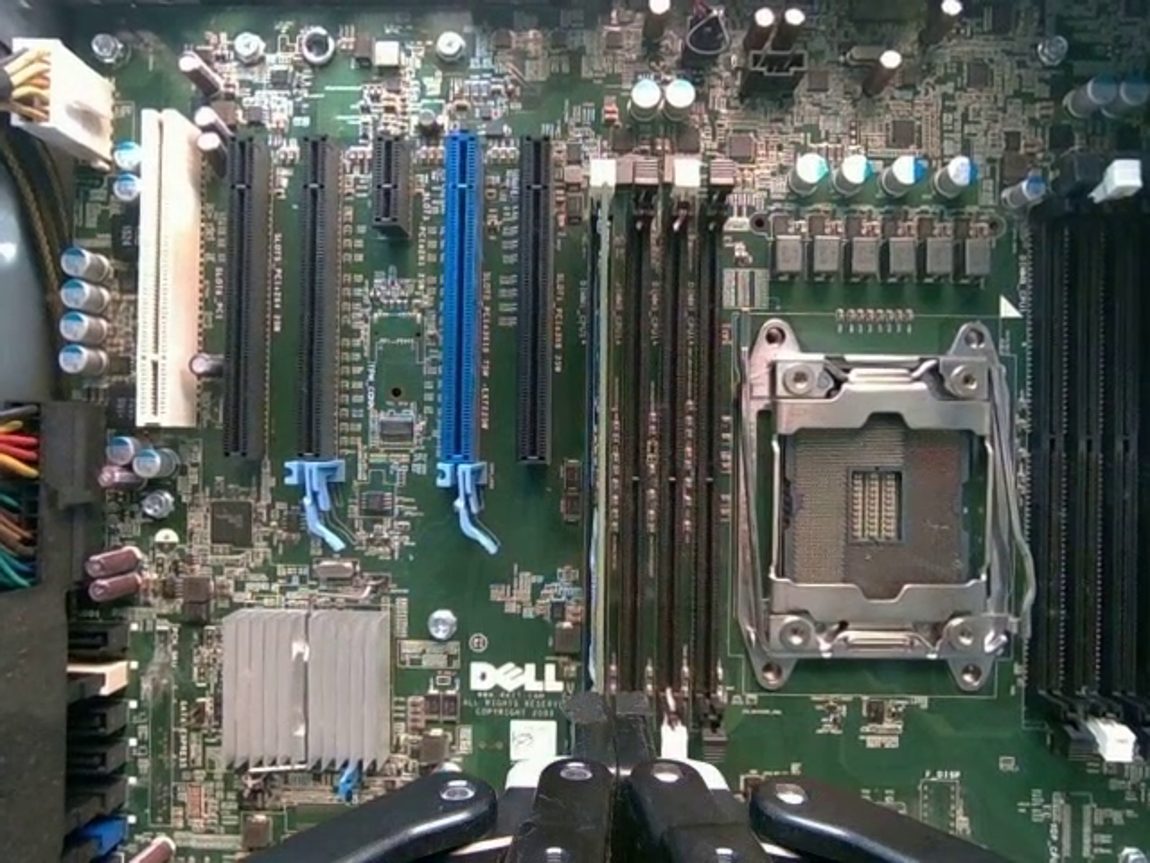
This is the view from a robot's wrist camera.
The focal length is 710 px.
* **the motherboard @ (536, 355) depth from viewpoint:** 19 centimeters.
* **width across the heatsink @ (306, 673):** 5 centimeters.
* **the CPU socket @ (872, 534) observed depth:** 20 centimeters.
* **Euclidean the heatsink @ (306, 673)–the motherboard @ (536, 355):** 11 centimeters.
